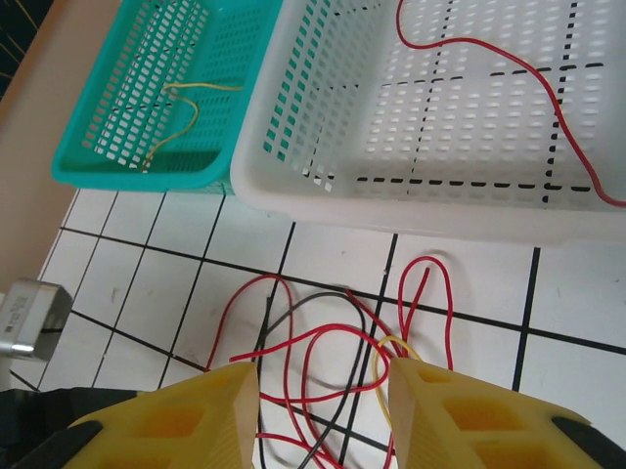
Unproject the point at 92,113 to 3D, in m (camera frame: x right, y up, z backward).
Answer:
(-0.247, 0.140, -0.429)

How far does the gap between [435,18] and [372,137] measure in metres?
0.131

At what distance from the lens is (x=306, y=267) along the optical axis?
0.341 metres

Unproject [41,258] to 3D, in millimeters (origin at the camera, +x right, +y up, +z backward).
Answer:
(-424, -31, -599)

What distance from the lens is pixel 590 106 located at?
0.266 m

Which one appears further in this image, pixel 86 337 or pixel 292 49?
pixel 86 337

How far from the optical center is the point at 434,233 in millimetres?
193

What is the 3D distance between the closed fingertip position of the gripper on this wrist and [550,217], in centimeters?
13.2

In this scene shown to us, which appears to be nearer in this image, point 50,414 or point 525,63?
point 50,414

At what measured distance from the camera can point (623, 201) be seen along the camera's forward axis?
23.4 cm

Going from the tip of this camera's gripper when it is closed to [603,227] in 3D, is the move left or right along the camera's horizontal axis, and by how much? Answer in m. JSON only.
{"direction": "right", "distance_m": 0.117}

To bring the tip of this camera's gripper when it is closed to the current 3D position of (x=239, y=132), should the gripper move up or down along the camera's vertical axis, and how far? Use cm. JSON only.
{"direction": "up", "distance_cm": 11.2}

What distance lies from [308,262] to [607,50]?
273 millimetres

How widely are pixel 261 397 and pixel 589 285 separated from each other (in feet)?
0.824

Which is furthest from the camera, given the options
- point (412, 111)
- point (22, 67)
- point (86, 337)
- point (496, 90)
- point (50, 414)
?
point (22, 67)

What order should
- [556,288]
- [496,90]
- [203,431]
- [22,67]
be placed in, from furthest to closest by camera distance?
[22,67], [496,90], [556,288], [203,431]

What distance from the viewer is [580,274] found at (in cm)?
24.2

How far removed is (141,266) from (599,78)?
1.522 feet

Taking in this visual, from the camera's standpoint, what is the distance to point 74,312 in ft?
1.589

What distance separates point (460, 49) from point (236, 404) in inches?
14.01

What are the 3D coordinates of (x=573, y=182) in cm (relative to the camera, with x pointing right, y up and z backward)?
(17.4, 3.8, -25.5)

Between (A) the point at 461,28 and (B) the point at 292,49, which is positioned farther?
(A) the point at 461,28

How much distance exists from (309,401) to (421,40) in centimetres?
33.1

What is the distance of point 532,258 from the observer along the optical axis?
0.258 meters

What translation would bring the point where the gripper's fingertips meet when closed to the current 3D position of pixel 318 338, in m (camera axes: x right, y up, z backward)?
(0.003, -0.047, -0.220)

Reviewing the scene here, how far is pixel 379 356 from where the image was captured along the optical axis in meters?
0.286

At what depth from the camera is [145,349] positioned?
40.4cm
